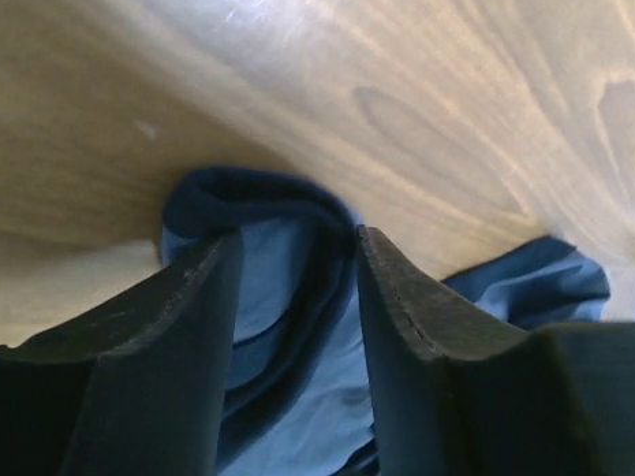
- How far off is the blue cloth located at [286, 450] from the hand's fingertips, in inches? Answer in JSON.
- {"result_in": 5.9}
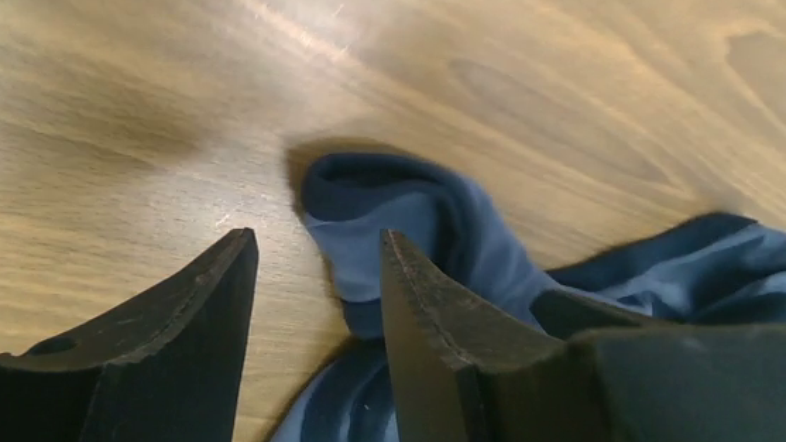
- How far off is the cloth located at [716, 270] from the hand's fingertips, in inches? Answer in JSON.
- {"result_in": 10.3}
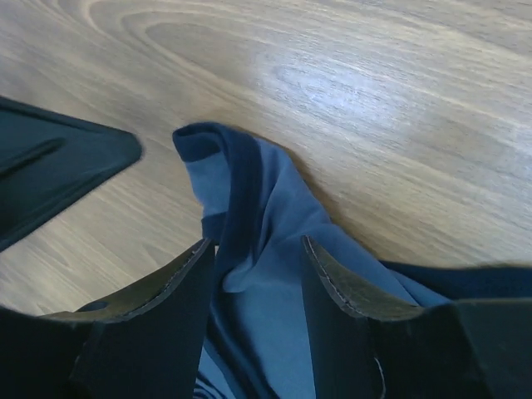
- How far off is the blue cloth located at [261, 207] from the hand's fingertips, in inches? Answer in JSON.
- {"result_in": 1.1}
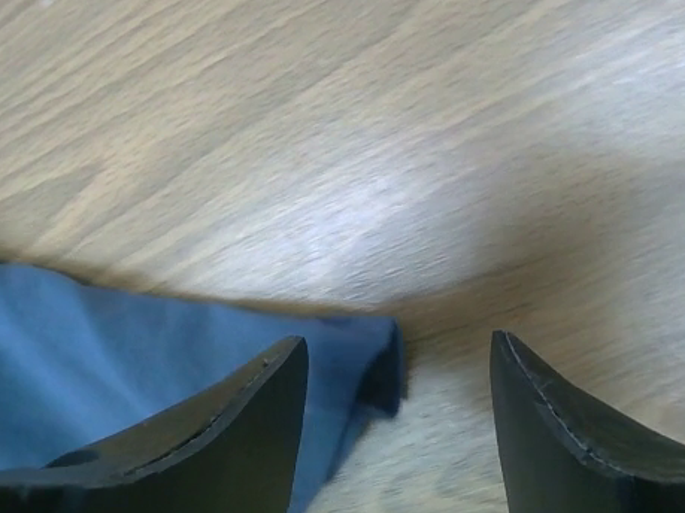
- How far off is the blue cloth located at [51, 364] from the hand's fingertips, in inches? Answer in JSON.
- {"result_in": 5.0}
